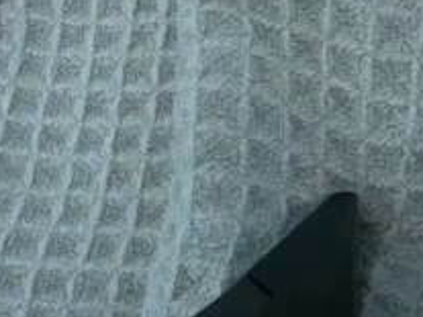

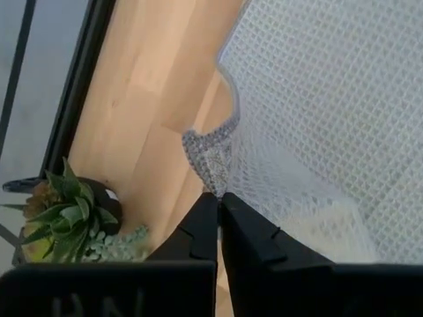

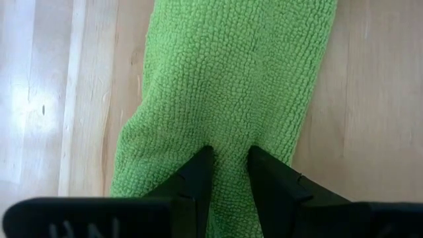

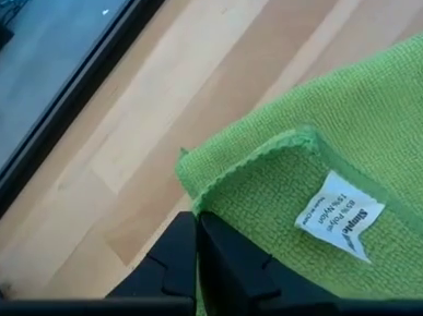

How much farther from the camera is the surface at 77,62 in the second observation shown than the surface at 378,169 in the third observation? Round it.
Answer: 23 cm
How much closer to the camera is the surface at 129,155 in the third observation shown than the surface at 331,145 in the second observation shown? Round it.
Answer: 16 cm
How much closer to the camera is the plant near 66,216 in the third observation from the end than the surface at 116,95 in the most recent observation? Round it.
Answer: 6 cm
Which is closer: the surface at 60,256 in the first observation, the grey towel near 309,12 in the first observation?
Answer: the grey towel near 309,12 in the first observation
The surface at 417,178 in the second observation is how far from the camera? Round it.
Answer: 25 cm
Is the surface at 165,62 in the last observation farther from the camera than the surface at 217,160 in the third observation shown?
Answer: yes
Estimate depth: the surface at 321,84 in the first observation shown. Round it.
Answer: 10 cm
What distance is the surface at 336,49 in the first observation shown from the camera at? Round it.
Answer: 10 cm
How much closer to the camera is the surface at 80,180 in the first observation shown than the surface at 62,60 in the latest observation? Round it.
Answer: 180 cm
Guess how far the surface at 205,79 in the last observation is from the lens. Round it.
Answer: 26 cm
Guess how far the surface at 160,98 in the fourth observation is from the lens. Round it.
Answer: 28 cm
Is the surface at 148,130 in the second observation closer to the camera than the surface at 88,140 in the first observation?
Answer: no
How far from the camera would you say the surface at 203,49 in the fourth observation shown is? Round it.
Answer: 28 cm
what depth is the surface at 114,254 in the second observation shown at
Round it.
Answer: 29 cm
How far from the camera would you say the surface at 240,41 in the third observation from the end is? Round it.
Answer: 28 cm
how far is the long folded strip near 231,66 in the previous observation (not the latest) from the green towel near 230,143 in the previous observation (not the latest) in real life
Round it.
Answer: 4 cm
